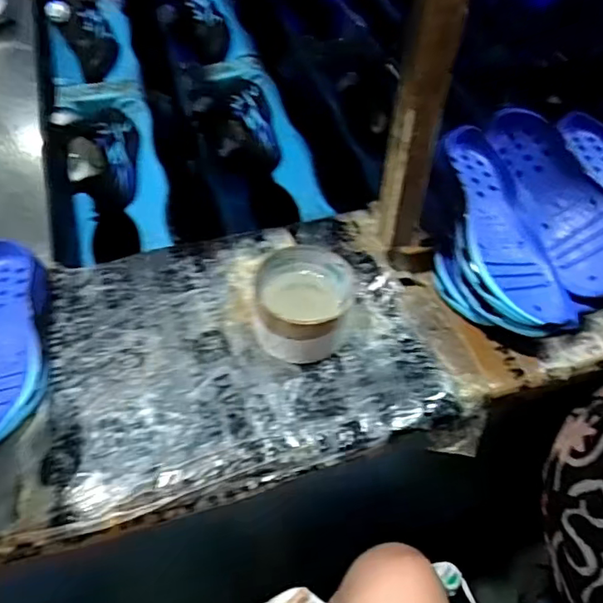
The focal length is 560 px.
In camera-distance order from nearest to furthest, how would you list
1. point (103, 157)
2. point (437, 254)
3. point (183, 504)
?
point (183, 504) < point (437, 254) < point (103, 157)

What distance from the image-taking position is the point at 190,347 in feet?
1.49

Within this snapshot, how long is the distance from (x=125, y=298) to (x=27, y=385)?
0.11m

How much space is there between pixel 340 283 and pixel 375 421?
110 millimetres

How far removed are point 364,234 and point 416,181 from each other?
11.6 centimetres

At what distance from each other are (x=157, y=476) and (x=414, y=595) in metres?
0.28

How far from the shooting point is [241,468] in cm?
39.3

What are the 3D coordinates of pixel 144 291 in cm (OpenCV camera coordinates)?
(-13.6, -0.8, 48.6)

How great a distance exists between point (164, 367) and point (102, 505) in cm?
11.0

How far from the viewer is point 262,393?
16.76 inches

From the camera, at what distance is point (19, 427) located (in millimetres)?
408

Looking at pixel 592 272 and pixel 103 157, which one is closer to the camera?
pixel 592 272

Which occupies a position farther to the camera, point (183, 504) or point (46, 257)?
point (46, 257)

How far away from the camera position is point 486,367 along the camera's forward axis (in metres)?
0.45

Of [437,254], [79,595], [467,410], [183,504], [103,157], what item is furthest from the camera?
[79,595]

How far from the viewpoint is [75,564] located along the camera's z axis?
2.484 ft

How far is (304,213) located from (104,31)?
0.44m

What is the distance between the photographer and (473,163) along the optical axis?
484 millimetres

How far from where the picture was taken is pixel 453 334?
0.47m

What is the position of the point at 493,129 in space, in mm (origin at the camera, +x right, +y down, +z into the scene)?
(175, -157, 511)

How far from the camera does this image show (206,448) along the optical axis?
39.8cm

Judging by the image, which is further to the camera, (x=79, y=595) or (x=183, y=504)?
(x=79, y=595)

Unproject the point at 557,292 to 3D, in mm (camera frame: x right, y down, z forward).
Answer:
(202, -7, 441)
